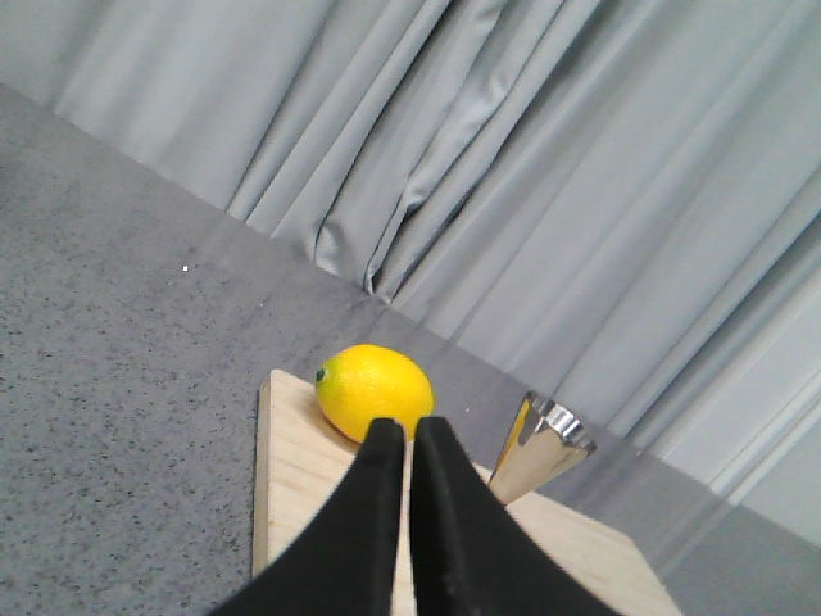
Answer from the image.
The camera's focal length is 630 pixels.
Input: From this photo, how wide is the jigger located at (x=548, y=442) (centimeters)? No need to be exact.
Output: Approximately 4 cm.
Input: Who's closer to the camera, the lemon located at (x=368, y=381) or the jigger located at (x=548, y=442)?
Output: The jigger is nearer the lens.
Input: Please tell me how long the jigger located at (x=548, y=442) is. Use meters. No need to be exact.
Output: It's 0.05 m long.
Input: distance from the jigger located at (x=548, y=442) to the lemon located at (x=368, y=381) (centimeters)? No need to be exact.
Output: roughly 12 cm
